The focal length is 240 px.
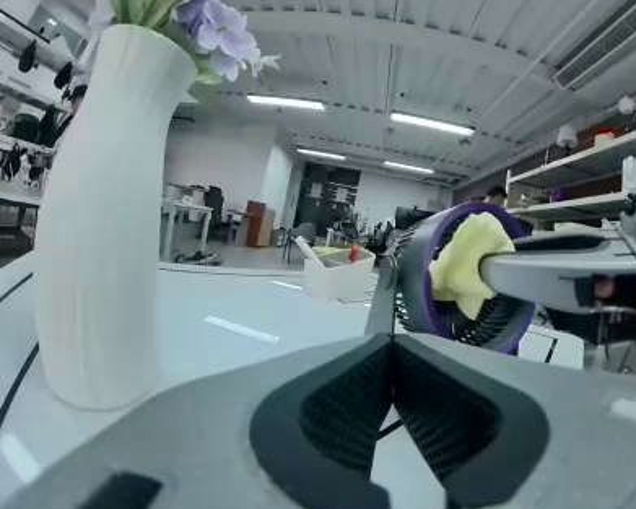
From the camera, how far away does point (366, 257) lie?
50.5 cm

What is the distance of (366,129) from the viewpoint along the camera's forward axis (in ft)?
14.190

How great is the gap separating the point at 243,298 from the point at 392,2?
2572 millimetres

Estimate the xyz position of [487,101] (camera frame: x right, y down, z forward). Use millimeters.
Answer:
(2186, -2047, 2335)

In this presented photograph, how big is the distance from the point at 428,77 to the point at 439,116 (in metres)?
1.016

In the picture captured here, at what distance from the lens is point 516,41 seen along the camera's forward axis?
123.0 centimetres

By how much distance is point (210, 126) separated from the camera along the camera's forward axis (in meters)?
4.802

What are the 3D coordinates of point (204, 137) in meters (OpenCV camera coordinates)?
(-2.510, -2.322, 4.844)

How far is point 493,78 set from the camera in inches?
73.57

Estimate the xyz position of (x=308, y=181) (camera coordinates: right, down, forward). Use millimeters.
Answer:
(-248, -1544, 5174)

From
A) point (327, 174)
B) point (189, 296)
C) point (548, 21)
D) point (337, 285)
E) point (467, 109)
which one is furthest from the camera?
point (327, 174)

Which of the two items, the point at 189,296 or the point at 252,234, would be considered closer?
the point at 189,296

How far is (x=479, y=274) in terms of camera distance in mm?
152

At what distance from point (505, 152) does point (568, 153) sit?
2.469m

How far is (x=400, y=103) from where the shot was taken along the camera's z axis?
3.129 meters

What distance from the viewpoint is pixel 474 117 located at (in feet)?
9.282

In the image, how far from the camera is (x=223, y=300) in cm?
38.7

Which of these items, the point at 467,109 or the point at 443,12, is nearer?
the point at 443,12

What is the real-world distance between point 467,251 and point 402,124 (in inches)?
173.68

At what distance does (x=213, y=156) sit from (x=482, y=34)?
5097 mm

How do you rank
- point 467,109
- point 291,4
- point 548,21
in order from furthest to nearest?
point 467,109 → point 291,4 → point 548,21

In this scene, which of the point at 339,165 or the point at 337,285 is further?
the point at 339,165

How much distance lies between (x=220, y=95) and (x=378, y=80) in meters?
3.118
